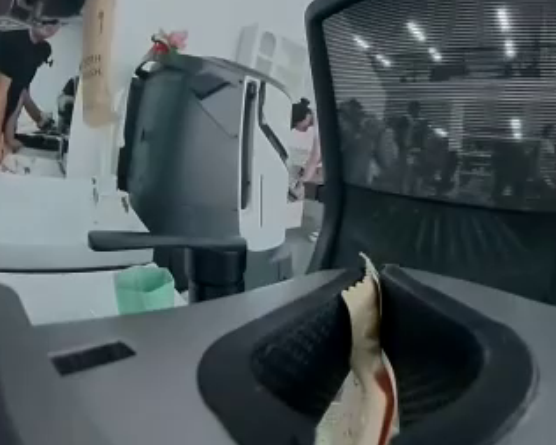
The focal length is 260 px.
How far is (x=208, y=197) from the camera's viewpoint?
1134 mm

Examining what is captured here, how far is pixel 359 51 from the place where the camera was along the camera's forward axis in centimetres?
32.9

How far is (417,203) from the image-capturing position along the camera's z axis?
36.9cm

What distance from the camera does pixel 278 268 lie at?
1484mm

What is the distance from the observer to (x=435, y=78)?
0.264 metres

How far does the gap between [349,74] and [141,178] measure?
0.986 meters

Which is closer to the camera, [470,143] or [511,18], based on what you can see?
[511,18]

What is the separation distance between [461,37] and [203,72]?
0.982m

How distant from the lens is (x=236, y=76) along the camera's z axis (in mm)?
1040

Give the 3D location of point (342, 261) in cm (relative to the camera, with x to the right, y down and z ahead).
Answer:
(11.5, 7.5, 50.3)

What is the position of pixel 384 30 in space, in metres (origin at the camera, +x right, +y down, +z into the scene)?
(0.132, -0.258, 0.278)

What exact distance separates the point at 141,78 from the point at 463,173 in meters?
1.412

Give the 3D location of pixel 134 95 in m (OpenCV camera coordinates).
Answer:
(-0.734, -0.554, 1.221)

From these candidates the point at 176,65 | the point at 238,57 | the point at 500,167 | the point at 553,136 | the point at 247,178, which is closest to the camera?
the point at 553,136

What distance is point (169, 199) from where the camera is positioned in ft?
3.526

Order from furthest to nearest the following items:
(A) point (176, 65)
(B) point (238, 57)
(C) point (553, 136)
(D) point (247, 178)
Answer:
1. (B) point (238, 57)
2. (D) point (247, 178)
3. (A) point (176, 65)
4. (C) point (553, 136)

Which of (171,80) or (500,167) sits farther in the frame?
(171,80)

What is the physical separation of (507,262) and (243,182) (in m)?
1.048

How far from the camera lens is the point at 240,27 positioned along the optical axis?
7.092 feet

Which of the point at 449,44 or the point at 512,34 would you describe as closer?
the point at 512,34

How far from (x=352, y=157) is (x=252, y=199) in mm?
839

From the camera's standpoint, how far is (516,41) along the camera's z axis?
16.7 centimetres

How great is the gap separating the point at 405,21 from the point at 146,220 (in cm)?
114.0
